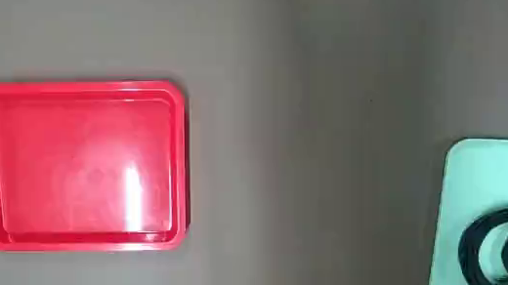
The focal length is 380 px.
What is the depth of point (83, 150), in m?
0.615
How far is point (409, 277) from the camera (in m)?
0.647
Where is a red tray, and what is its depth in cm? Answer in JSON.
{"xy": [78, 165], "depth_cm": 61.9}
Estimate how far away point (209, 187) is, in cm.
62.5
